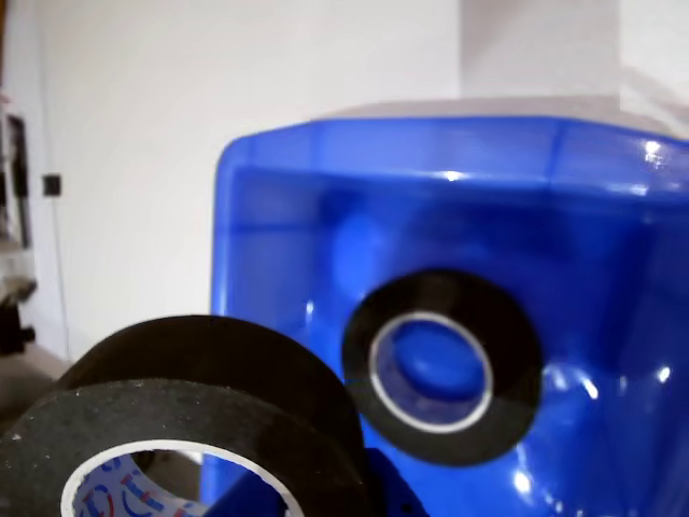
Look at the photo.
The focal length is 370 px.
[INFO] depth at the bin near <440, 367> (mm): 144
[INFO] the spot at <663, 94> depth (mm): 105
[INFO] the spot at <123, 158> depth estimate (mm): 218
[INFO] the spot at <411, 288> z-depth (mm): 142
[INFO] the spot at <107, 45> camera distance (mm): 212
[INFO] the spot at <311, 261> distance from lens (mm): 159
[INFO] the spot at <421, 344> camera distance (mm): 146
